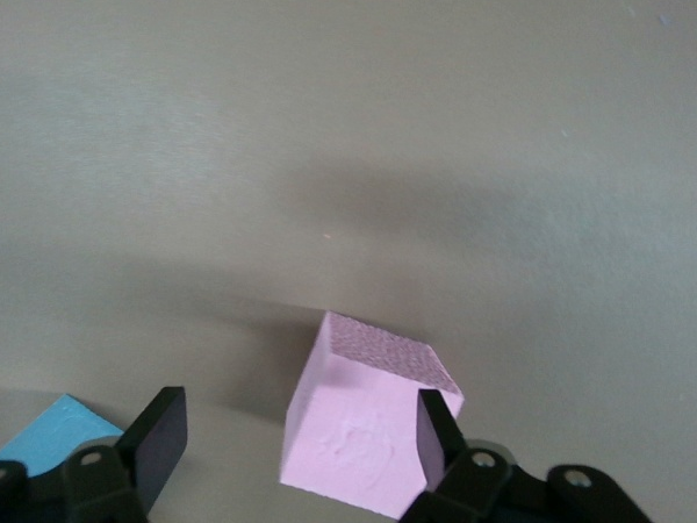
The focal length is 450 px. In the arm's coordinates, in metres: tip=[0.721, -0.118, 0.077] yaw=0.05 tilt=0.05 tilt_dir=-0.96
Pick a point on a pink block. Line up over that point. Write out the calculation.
Pink block: at (350, 432)
Where the gripper would land: (303, 376)
Error right in the picture: about 0.019 m
Error up in the picture: about -0.018 m
Picture right, in the arm's axes = (cos(yaw), sin(yaw)) = (cos(0.05), sin(0.05)) = (0.999, 0.050)
Picture up, in the arm's axes = (-sin(yaw), cos(yaw)) = (-0.050, 0.999)
Move = error right * picture right + error up * picture up = 0.019 * (0.999, 0.050) + (-0.018) * (-0.050, 0.999) = (0.020, -0.017) m
Target = tip + move = (0.721, -0.118) + (0.020, -0.017) = (0.741, -0.135) m
Distance to move = sqrt(0.020^2 + (-0.017)^2) = 0.026 m
Lined up already (within 0.02 m)? 0.026 >= 0.02, so no
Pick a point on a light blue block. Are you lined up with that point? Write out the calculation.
Light blue block: at (67, 423)
Where the gripper would land: (303, 376)
Error right in the picture: about -0.123 m
Error up in the picture: about -0.034 m
Picture right, in the arm's axes = (cos(yaw), sin(yaw)) = (cos(0.05), sin(0.05)) = (0.999, 0.050)
Picture up, in the arm's axes = (-sin(yaw), cos(yaw)) = (-0.050, 0.999)
Move = error right * picture right + error up * picture up = -0.123 * (0.999, 0.050) + (-0.034) * (-0.050, 0.999) = (-0.121, -0.040) m
Target = tip + move = (0.721, -0.118) + (-0.121, -0.040) = (0.600, -0.158) m
Distance to move = sqrt((-0.121)^2 + (-0.040)^2) = 0.127 m
Lined up (within 0.02 m)? 0.127 >= 0.02, so no
